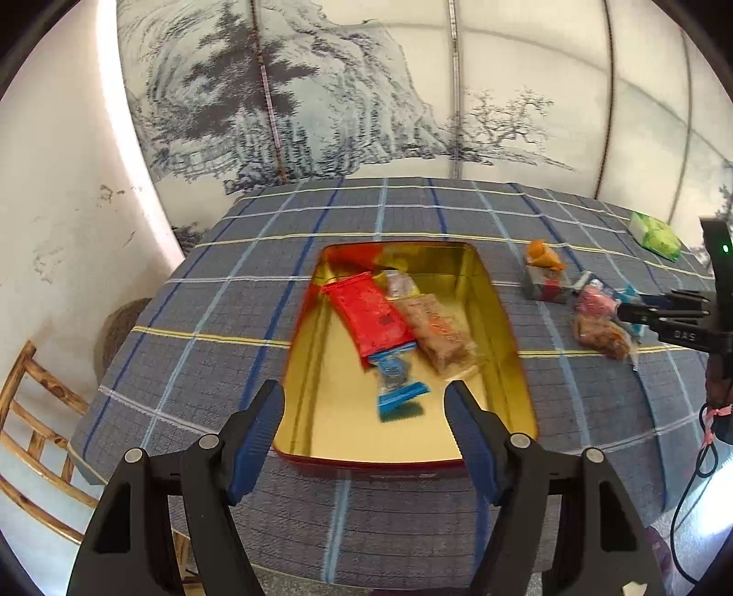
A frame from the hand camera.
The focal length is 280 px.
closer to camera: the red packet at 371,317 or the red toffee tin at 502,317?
the red toffee tin
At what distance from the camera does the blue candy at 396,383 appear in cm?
22.5 cm
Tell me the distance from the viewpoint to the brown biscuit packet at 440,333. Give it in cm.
24.6 cm
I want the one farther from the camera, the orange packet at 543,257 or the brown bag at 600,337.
the orange packet
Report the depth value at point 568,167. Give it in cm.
60.0 cm
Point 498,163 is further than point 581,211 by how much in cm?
17.7 cm
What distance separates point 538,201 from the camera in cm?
50.6 cm
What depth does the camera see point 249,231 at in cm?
48.4 cm
